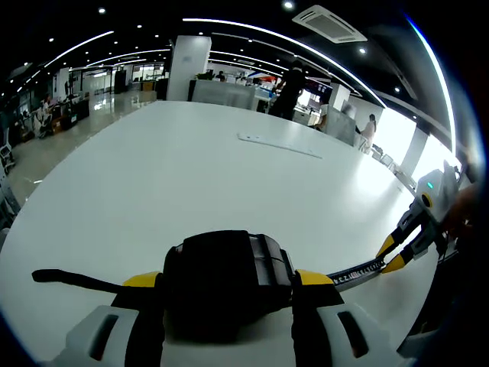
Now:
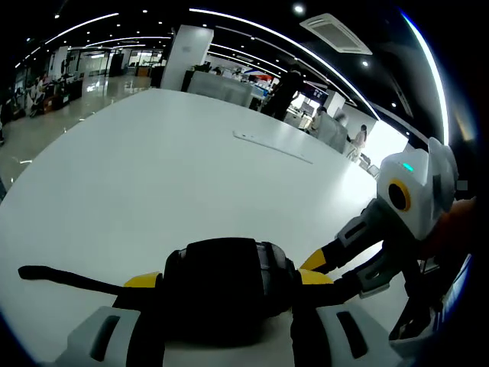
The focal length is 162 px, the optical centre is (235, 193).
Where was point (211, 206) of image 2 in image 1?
[218, 210]
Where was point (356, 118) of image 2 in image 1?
[363, 108]
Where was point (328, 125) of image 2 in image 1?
[335, 118]
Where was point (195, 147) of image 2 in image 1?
[201, 153]
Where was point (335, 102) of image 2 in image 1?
[340, 95]
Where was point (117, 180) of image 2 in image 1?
[125, 191]
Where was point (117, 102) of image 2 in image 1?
[123, 117]
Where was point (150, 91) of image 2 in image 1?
[155, 103]
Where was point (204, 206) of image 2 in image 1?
[211, 210]
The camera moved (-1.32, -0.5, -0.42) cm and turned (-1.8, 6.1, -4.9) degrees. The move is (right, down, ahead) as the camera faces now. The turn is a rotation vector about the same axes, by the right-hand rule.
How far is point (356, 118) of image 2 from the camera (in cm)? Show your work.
In image 1: (363, 108)
Lens distortion: too large to triangulate
Depth by eye ≈ 441.2 cm
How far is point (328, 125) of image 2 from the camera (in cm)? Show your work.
In image 1: (335, 118)
Lens distortion: too large to triangulate
Depth by eye ≈ 124.7 cm
